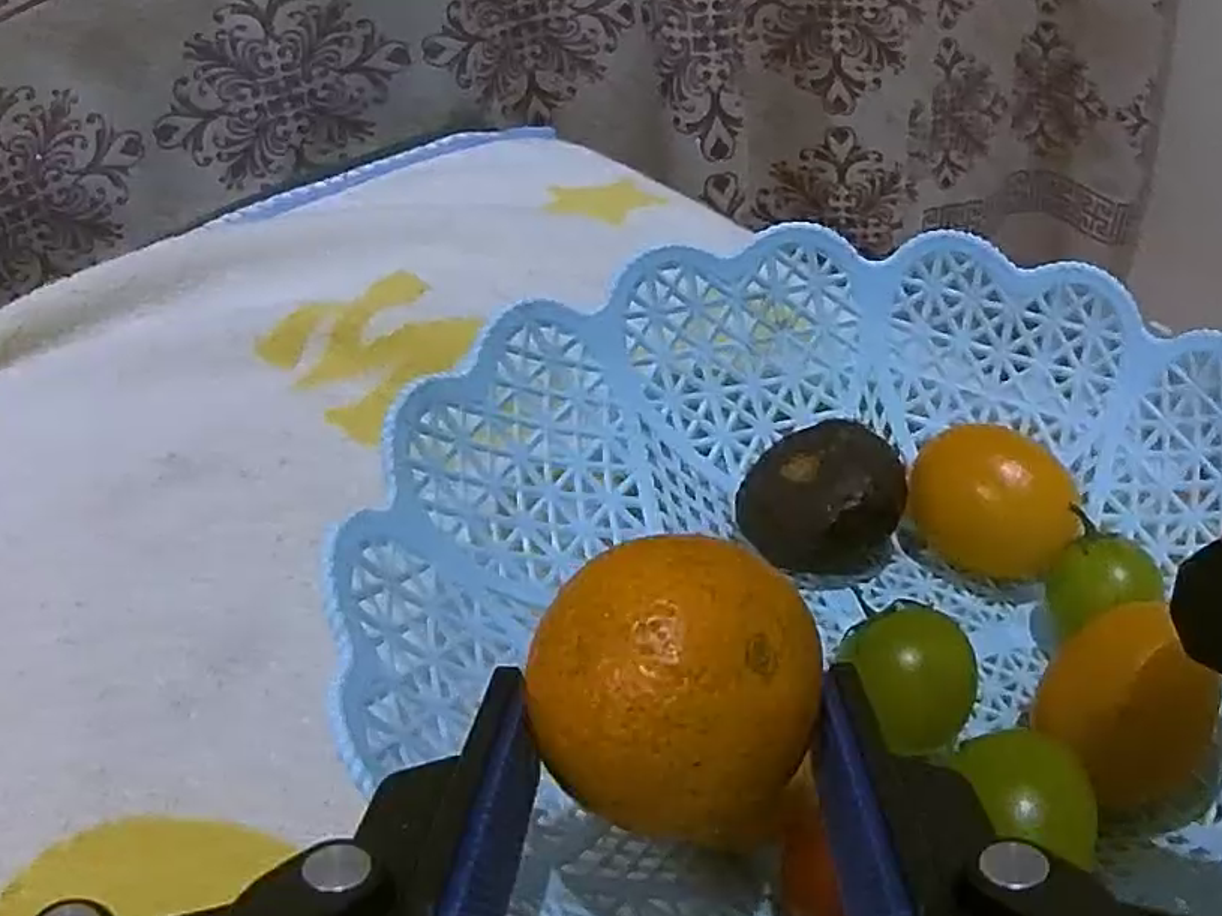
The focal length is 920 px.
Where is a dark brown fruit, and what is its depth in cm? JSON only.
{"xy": [820, 504], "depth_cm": 21.3}
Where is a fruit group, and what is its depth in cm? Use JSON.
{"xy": [987, 490], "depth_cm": 20.5}
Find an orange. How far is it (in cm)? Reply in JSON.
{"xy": [679, 660], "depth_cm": 10.3}
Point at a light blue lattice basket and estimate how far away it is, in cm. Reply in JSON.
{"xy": [579, 431], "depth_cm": 22.5}
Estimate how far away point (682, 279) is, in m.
0.24
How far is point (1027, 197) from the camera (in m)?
0.90
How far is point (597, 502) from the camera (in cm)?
22.3
